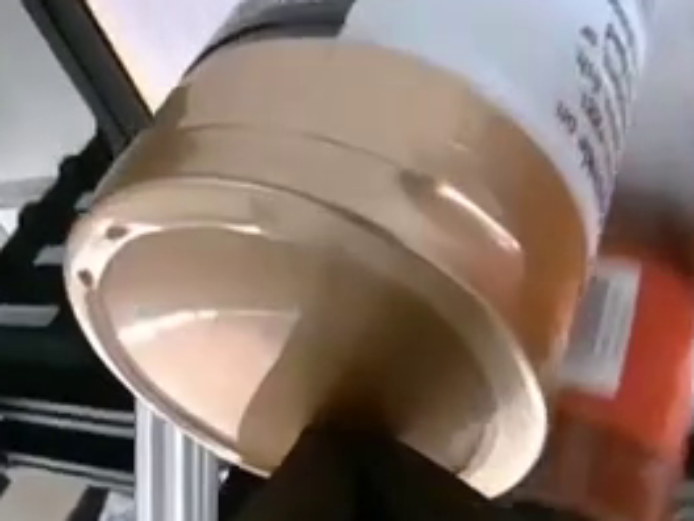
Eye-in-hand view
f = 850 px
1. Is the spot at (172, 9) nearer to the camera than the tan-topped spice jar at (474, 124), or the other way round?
The tan-topped spice jar at (474, 124)
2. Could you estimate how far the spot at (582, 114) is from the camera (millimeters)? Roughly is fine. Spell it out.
One hundred eight millimetres
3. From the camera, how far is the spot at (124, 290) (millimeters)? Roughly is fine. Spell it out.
One hundred one millimetres
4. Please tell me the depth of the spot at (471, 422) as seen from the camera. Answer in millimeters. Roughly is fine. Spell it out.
Ninety-eight millimetres
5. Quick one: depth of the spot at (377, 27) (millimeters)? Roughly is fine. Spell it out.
Ninety-nine millimetres
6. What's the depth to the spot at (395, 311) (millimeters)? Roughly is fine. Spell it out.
Eighty-nine millimetres
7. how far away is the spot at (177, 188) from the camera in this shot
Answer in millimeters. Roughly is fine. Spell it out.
Eighty-eight millimetres
